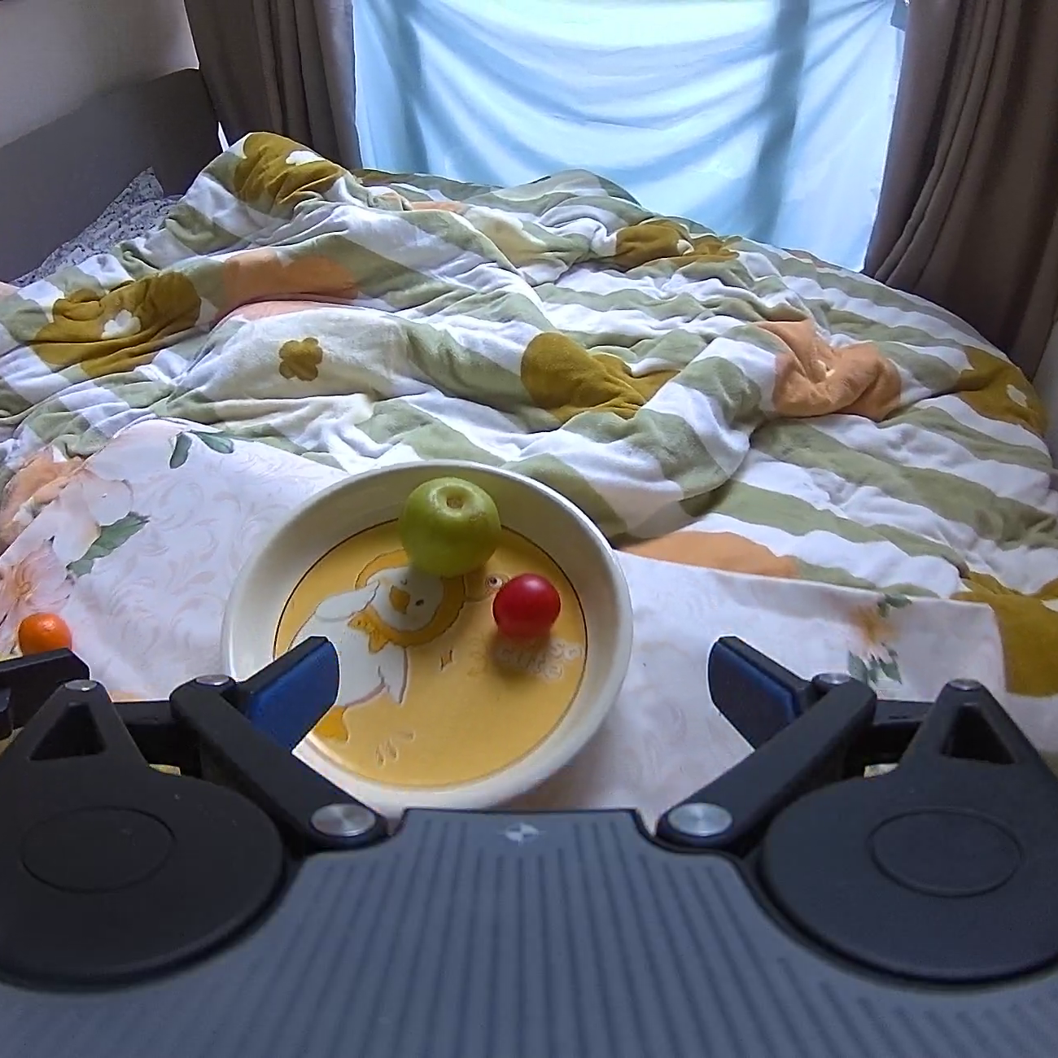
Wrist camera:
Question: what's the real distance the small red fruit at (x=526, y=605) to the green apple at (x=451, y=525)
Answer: Looks like 5.2 centimeters.

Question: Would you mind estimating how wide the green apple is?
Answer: Around 5.1 centimeters, I'd say.

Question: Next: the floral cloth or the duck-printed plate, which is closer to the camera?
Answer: The closer one is the duck-printed plate.

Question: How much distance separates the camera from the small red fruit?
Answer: About 28.2 centimeters from the camera.

